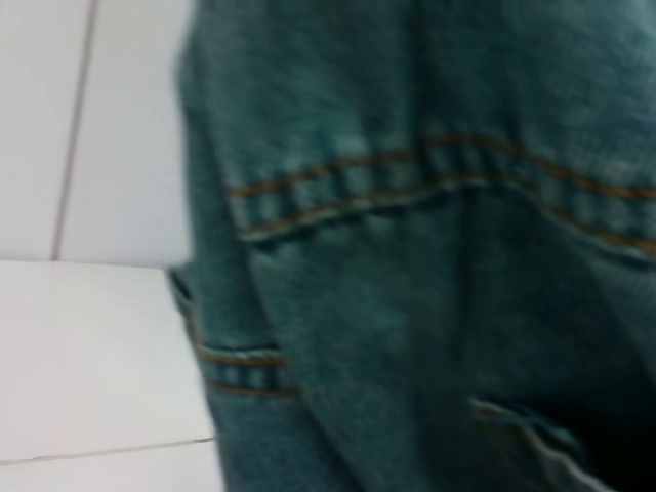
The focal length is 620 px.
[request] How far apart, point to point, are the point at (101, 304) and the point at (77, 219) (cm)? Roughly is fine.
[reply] 27 centimetres
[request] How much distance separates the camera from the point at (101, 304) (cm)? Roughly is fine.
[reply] 75 centimetres
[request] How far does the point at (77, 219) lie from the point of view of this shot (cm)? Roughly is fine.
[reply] 97 centimetres
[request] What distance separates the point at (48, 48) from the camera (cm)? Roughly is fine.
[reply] 89 centimetres
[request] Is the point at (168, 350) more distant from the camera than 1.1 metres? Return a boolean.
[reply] False
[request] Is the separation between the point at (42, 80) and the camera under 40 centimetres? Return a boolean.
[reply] False
